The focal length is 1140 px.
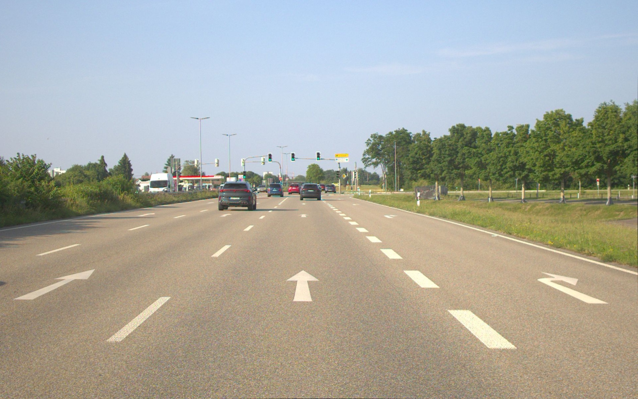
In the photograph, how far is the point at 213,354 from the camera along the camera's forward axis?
10086mm

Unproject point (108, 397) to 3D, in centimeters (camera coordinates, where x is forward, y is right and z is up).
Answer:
(803, -147, -141)

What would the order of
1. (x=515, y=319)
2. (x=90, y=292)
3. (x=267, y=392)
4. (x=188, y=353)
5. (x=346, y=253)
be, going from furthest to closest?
1. (x=346, y=253)
2. (x=90, y=292)
3. (x=515, y=319)
4. (x=188, y=353)
5. (x=267, y=392)

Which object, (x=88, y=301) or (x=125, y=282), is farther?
(x=125, y=282)

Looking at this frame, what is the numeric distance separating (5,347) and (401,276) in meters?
8.89

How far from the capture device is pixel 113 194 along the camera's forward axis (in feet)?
192

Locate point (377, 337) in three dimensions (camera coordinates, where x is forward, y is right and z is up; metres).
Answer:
(11.04, 0.59, -1.37)

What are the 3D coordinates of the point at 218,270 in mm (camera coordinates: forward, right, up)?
(19253, -1667, -1256)

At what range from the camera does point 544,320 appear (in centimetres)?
1274

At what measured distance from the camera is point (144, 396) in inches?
319

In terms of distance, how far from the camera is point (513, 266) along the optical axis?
20.6 m

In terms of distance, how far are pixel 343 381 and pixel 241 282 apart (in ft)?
27.8

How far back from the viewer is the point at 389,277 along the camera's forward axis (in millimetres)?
18088

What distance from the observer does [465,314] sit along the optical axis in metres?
13.1

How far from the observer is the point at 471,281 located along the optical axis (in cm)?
1746

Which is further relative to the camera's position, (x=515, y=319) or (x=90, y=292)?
(x=90, y=292)

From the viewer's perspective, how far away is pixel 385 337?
36.6ft

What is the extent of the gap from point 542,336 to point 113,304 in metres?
5.43

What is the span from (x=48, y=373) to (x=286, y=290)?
6.99 meters

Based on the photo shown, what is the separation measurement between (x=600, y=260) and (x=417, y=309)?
31.0ft

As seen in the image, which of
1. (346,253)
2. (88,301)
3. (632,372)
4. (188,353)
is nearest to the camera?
(632,372)

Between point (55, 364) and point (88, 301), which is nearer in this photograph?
point (55, 364)

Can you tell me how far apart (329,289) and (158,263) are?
5548mm
